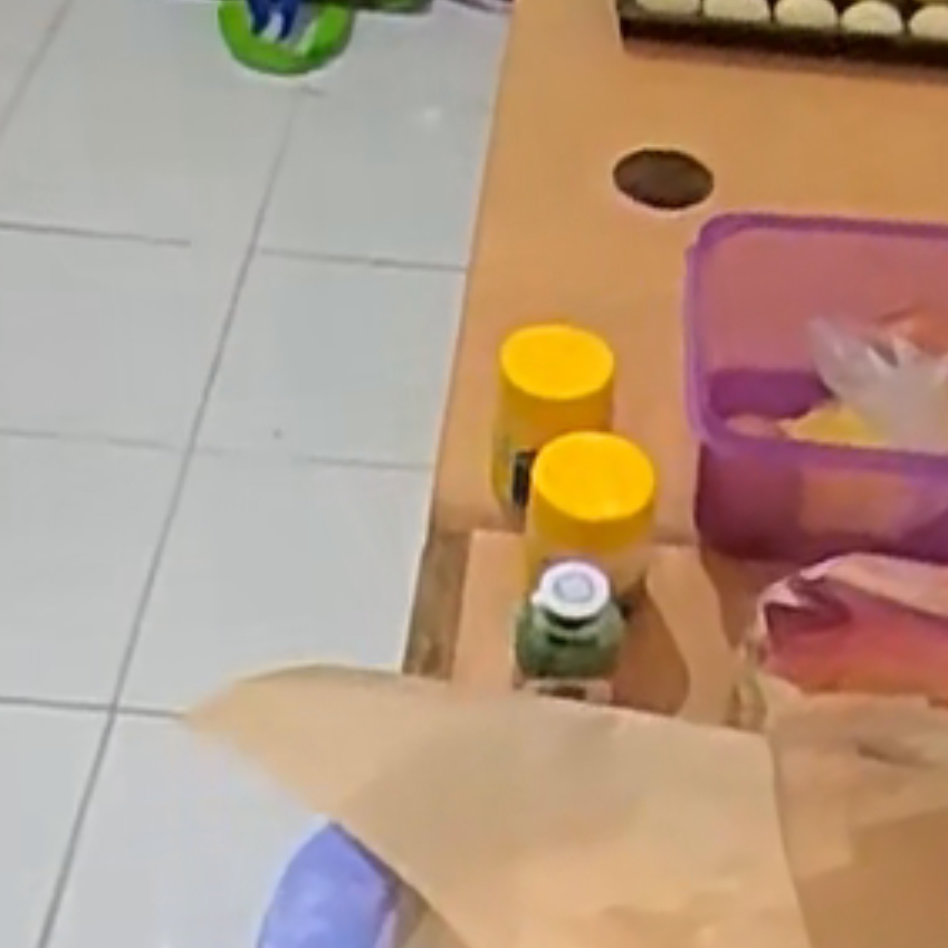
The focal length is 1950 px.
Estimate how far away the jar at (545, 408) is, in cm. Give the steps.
Edges: (532, 323), (521, 513)
True span ≈ 7.4 cm
Span in the image = √((532 - 521)² + (513 - 323)²) = 190 px
Distance = focal length · true span / span in the image = 1950 · 7.4 / 190 = 75.9 cm
